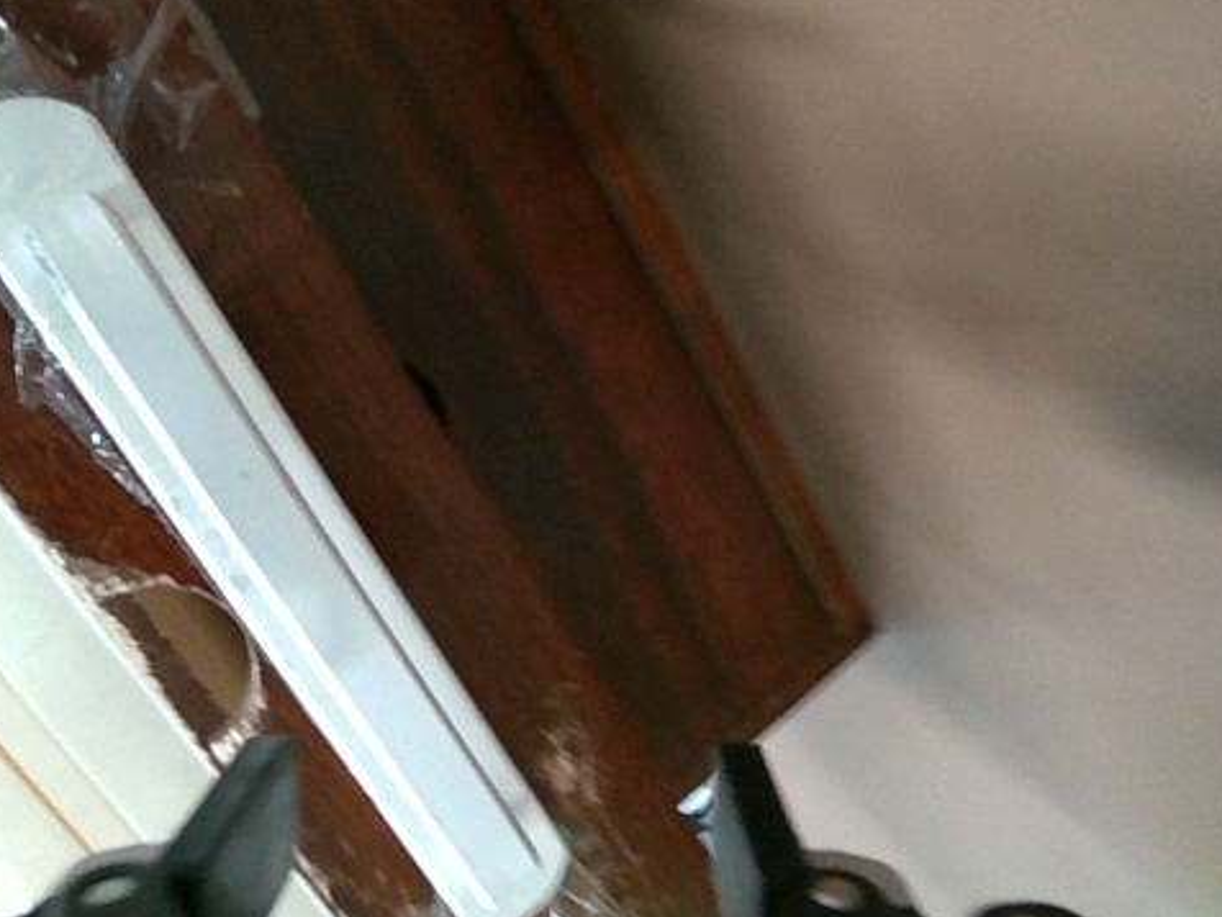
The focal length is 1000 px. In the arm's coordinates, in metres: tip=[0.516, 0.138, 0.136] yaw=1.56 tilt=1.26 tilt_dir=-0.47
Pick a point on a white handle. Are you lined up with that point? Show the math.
White handle: at (237, 509)
Going straight down, the gripper lands at: (1104, 250)
Offset right in the picture ≈ -0.065 m
Offset up in the picture ≈ -0.018 m
Picture right, in the arm's axes = (cos(yaw), sin(yaw)) = (cos(1.56), sin(1.56)) = (0.011, 1.000)
Picture up, in the arm's axes = (-sin(yaw), cos(yaw)) = (-1.000, 0.011)
Move = offset right × picture right + offset up × picture up = -0.065 × (0.011, 1.000) + (-0.018) × (-1.000, 0.011) = (0.017, -0.065) m
New position = tip + move = (0.516, 0.138) + (0.017, -0.065) = (0.533, 0.073) m
Length of the move = √(0.017² + (-0.065)²) = 0.067 m
Lined up (within 0.02 m)? 0.067 ≥ 0.02, so no
